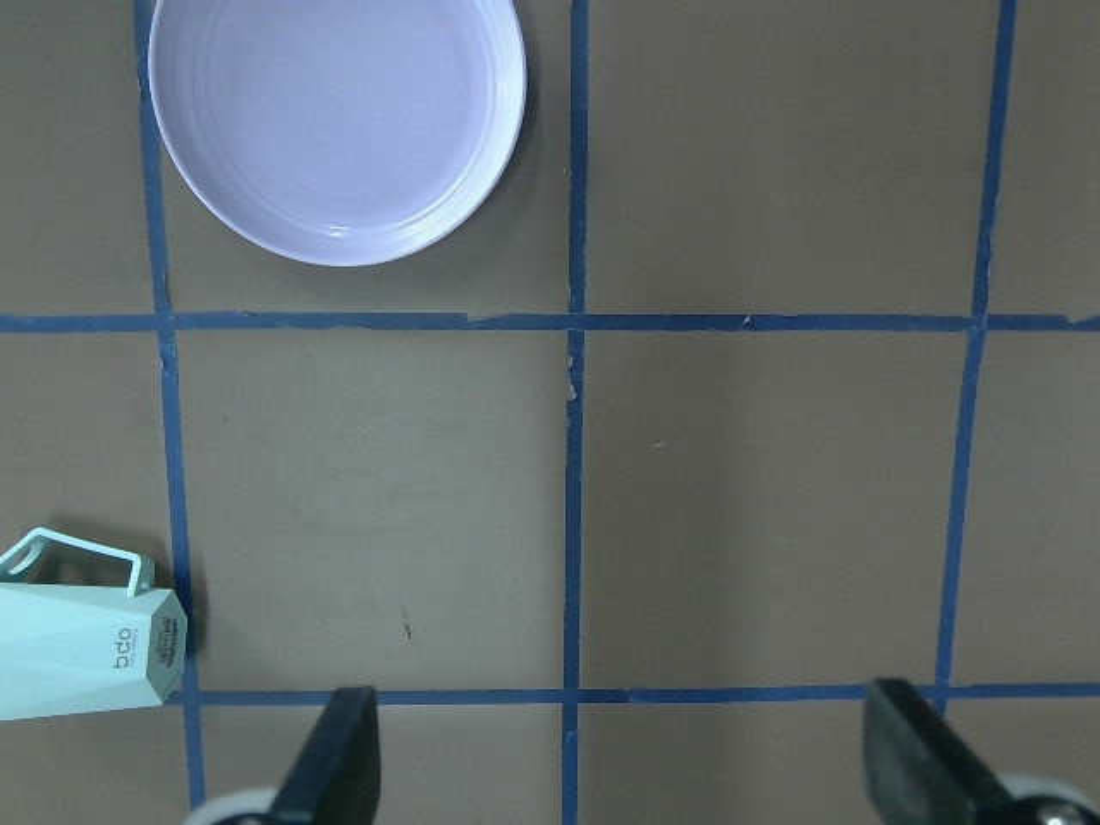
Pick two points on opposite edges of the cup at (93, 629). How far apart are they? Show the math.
Actual span ≈ 10.3 cm
Opposite edges: (93, 543), (93, 710)
Span in pixels = 710 - 543 = 167 px
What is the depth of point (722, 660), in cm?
51.3
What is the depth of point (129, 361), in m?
0.47
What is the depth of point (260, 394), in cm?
47.9
